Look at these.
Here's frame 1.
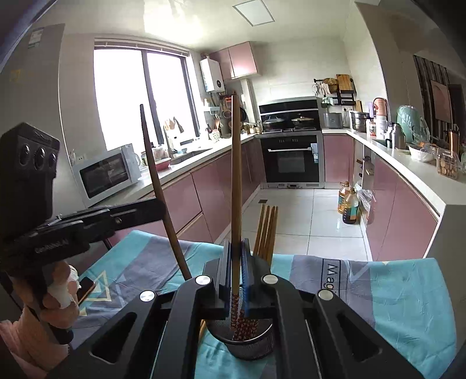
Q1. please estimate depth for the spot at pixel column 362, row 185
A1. 4.3 feet

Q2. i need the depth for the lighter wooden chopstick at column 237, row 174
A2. 0.4 feet

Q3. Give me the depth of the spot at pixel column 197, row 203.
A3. 4.1 feet

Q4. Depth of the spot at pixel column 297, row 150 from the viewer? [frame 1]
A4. 6.8 feet

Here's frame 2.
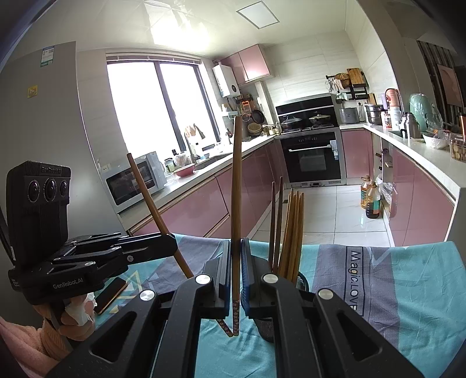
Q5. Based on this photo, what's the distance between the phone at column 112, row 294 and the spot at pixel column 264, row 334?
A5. 1.4 feet

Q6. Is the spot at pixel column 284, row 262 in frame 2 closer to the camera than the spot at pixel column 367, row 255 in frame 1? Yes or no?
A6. yes

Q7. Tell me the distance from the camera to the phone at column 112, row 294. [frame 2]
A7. 1.2 feet

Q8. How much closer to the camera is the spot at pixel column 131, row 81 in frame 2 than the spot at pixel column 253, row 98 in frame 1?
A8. 3.9 feet

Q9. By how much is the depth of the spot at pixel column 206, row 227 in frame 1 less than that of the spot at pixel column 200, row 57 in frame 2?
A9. 1.6 feet

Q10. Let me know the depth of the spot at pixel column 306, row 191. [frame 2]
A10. 7.4 feet

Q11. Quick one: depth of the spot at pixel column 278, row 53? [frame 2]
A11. 6.4 feet

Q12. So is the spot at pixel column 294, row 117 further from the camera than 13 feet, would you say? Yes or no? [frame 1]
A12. no

